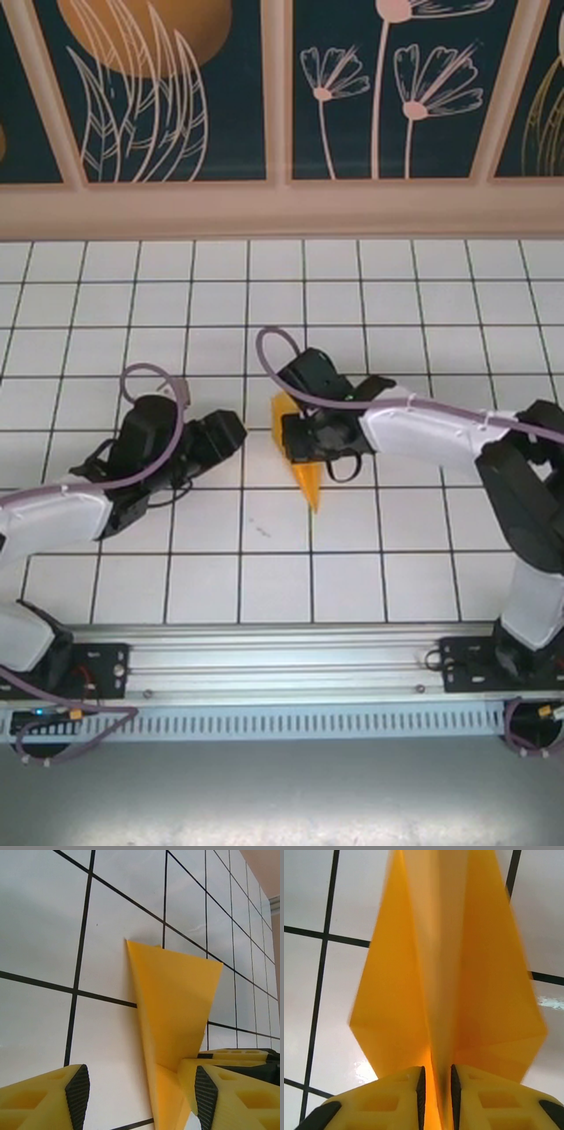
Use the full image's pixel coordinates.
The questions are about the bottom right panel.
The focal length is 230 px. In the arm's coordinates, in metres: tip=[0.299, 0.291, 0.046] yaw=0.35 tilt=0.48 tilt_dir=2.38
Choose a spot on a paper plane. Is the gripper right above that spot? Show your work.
Paper plane: at (445, 966)
Going straight down, the gripper lands at: (449, 1056)
Gap right in the picture ~ 0.000 m
Gap up in the picture ~ 0.047 m
Picture right, in the arm's axes = (cos(yaw), sin(yaw)) = (cos(0.35), sin(0.35)) = (0.939, 0.343)
Picture up, in the arm's axes = (-sin(yaw), cos(yaw)) = (-0.343, 0.939)
Move = gap right * picture right + gap up * picture up = 0.000 * (0.939, 0.343) + 0.047 * (-0.343, 0.939) = (-0.016, 0.044) m
Goal = tip + move = (0.299, 0.291) + (-0.016, 0.044) = (0.283, 0.335) m
Distance to move = sqrt((-0.016)**2 + 0.044**2) = 0.047 m
Lined up (within 0.02 m)? 0.047 >= 0.02, so no
